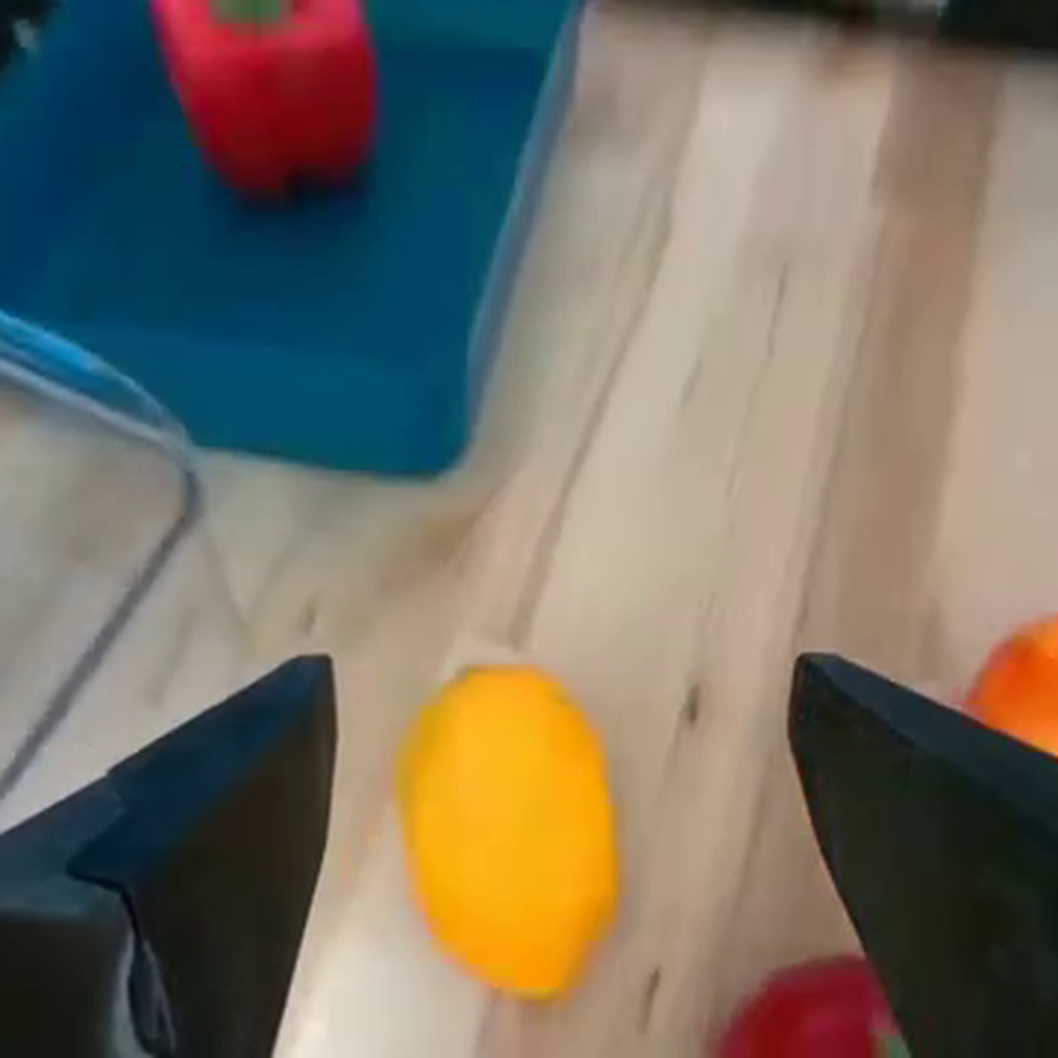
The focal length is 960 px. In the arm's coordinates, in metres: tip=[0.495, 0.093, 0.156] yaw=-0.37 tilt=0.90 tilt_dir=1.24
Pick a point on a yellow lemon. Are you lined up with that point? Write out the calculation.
Yellow lemon: at (512, 824)
Where the gripper would land if lowered vertically: (549, 900)
Error right in the picture ≈ -0.008 m
Error up in the picture ≈ 0.015 m
Picture right, in the arm's axes = (cos(yaw), sin(yaw)) = (cos(-0.37), sin(-0.37)) = (0.932, -0.362)
Picture up, in the arm's axes = (-sin(yaw), cos(yaw)) = (0.362, 0.932)
Move = error right * picture right + error up * picture up = -0.008 * (0.932, -0.362) + 0.015 * (0.362, 0.932) = (-0.002, 0.017) m
Goal = tip + move = (0.495, 0.093) + (-0.002, 0.017) = (0.493, 0.110) m
Length of the move = sqrt((-0.002)^2 + 0.017^2) = 0.017 m
Lined up (within 0.02 m)? 0.017 < 0.02, so yes
